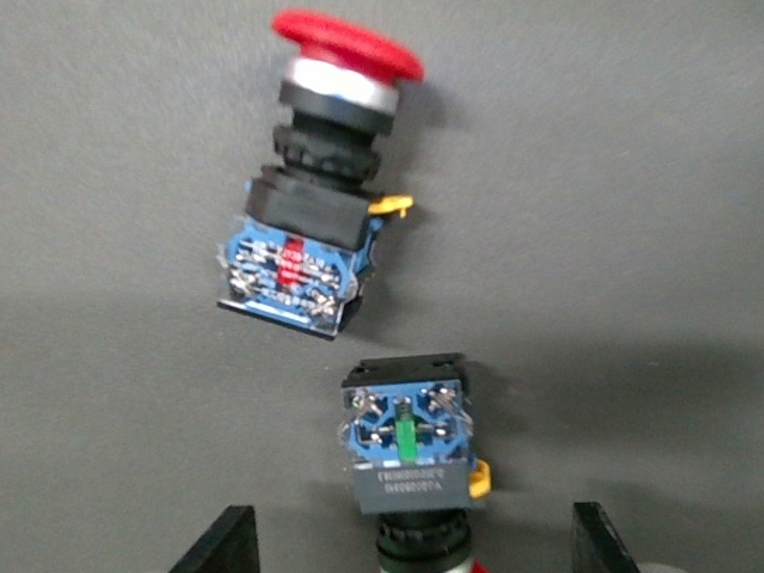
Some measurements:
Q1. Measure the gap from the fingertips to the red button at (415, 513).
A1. 0.014 metres.

